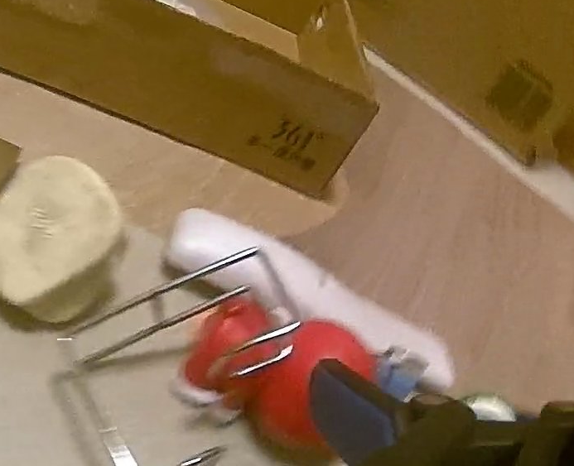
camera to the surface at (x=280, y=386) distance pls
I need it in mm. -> Looks like 197 mm.
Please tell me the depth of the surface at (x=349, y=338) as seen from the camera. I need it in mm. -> Depth: 210 mm.
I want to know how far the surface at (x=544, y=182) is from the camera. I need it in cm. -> Depth: 55.5 cm.
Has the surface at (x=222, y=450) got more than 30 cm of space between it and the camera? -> No.
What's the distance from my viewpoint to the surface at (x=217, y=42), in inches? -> About 10.5 in.
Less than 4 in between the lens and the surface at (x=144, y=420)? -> No.
